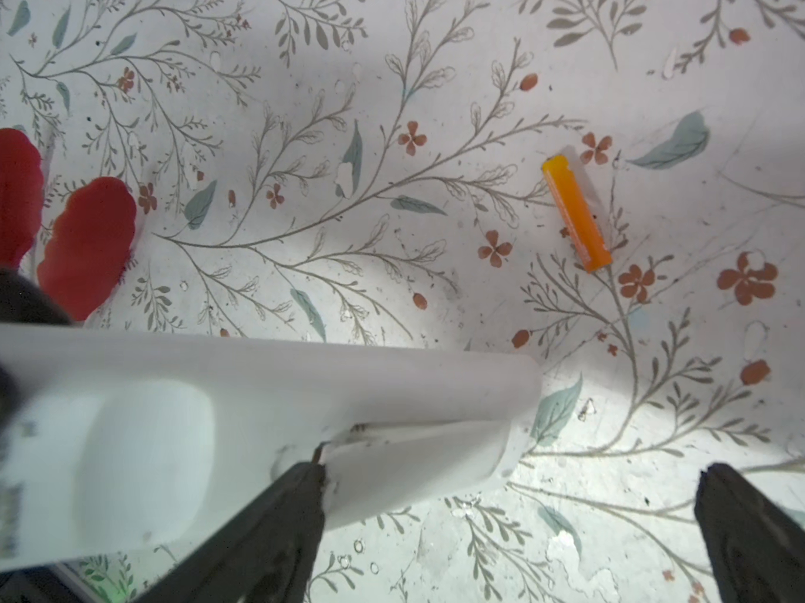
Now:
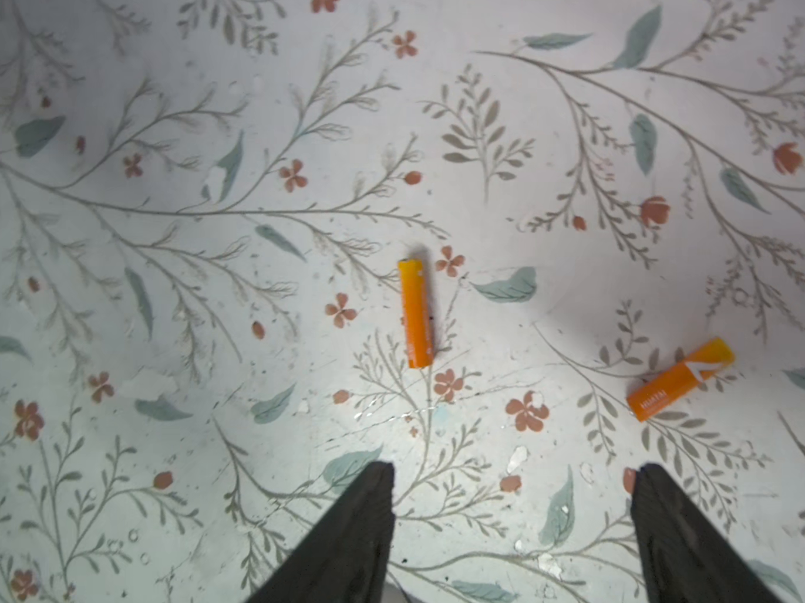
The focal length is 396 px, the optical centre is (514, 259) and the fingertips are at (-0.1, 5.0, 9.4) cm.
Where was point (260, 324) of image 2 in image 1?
[420, 294]
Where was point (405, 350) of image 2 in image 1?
[575, 263]
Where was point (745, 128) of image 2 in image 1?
out of view
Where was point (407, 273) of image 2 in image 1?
[557, 173]
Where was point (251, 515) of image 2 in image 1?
[463, 495]
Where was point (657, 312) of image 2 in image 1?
out of view
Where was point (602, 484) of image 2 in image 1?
out of view
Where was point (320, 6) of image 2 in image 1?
out of view
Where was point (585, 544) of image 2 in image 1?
out of view
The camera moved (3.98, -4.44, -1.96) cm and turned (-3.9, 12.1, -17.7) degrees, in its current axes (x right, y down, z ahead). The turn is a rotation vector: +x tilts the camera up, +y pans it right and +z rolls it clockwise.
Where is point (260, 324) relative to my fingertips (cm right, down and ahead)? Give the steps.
Same point in image 1: (420, 294)
Lens distortion: small
Corrected for the turn = (420, 294) rotated by (3.9, -12.1, 17.7) degrees = (324, 223)
Disparity in y = 223 − 324 = -101 px
Pixels from centre = 223 − 259 = -36 px
Depth = (focal length × move down − pixels from centre × move ahead) / disparity = (396 × (-4.44) − (-36) × (-1.96)) / (-101) = (-1758.24 − 70.56) / (-101) = -1828.8 / (-101) = 18.1 cm
Right of the camera ≈ -11.7 cm
Down from the camera ≈ 2.8 cm
From the fingertips = (right, down, depth) − fingertips = (-11.7, 2.8, 18.1) − (-0.1, 5.0, 9.4) = (-11.6, -2.2, 8.7) cm
Between the fingers? no
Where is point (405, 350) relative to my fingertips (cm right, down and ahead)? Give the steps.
Same point in image 1: (575, 263)
Lens distortion: small
Corrected for the turn = (575, 263) rotated by (3.9, -12.1, 17.7) degrees = (492, 242)
Disparity in y = 242 − 350 = -108 px
Pixels from centre = 242 − 259 = -17 px
Depth = (focal length × move down − pixels from centre × move ahead) / disparity = (396 × (-4.44) − (-17) × (-1.96)) / (-108) = (-1758.24 − 33.32) / (-108) = -1791.56 / (-108) = 16.6 cm
Right of the camera ≈ -4.6 cm
Down from the camera ≈ 3.6 cm
From the fingertips = (right, down, depth) − fingertips = (-4.6, 3.6, 16.6) − (-0.1, 5.0, 9.4) = (-4.5, -1.4, 7.2) cm
Between the fingers? no
